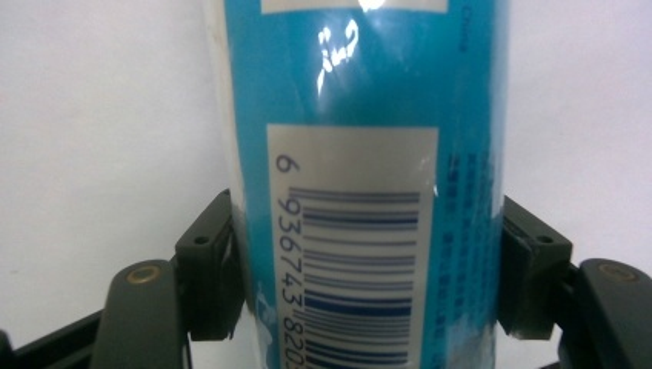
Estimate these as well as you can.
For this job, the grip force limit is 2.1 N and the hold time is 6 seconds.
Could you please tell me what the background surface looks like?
The background is a plain, whitish surface.
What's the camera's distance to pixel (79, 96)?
Around 10.1 centimeters
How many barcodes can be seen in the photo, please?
There is one barcode in view.
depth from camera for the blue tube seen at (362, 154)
Around 5.2 centimeters
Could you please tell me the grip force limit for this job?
The grip force limit is 2.1 N.
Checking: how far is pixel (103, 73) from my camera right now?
Around 10.1 centimeters
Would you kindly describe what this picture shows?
A blue item in shiny clear wrapping, with a printed barcode, sits between the black jaws of a gripper.
